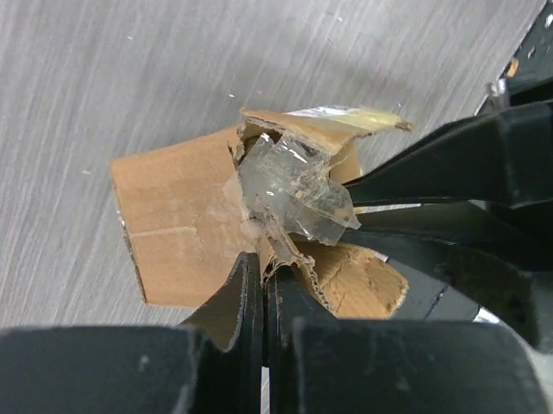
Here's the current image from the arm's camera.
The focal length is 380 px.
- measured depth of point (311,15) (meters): 0.262
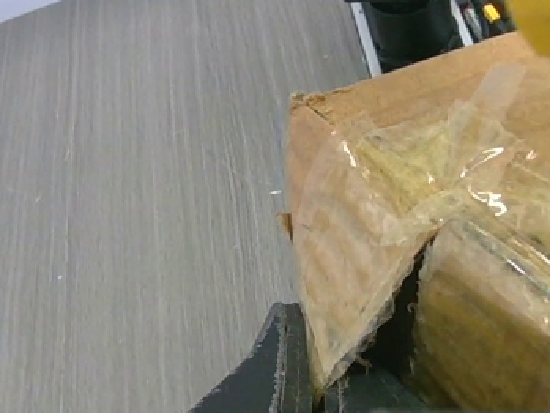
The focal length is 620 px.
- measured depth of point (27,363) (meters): 0.489
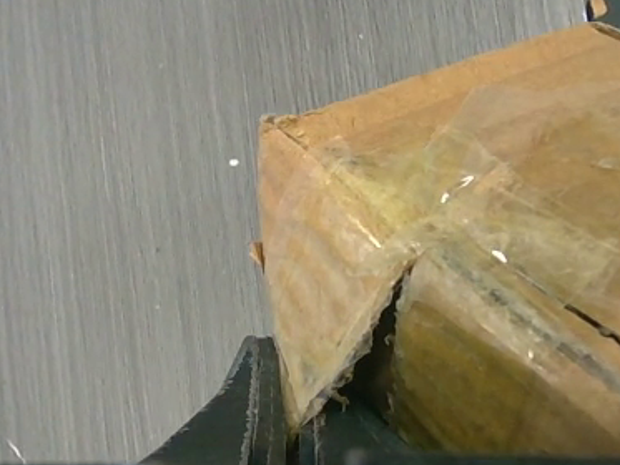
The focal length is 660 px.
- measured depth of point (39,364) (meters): 0.413
